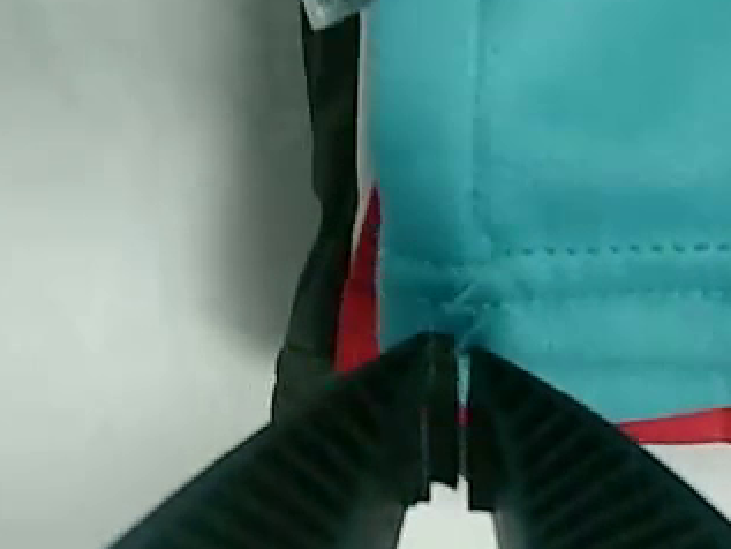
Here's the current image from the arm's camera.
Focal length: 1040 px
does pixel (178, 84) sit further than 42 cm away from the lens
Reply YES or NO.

NO.

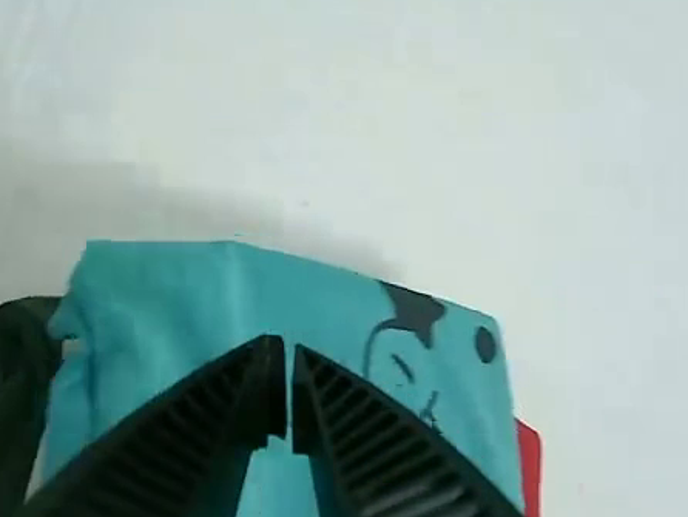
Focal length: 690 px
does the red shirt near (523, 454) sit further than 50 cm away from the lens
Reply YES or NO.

NO.

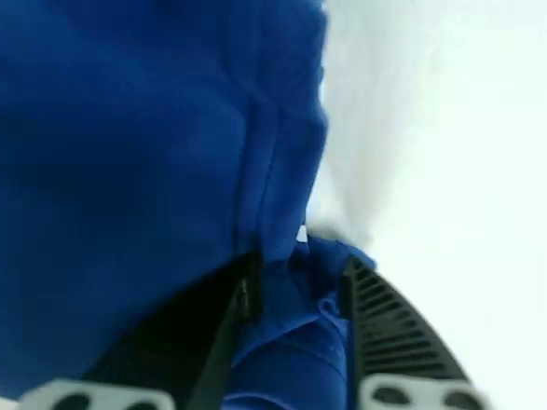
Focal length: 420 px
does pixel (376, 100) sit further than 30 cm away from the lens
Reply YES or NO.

NO.

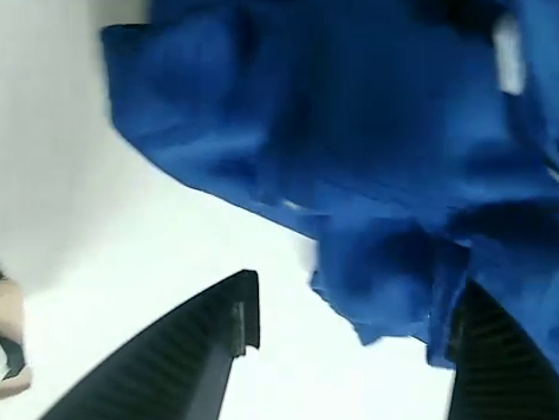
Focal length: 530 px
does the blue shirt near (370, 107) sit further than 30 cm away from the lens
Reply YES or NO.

NO.

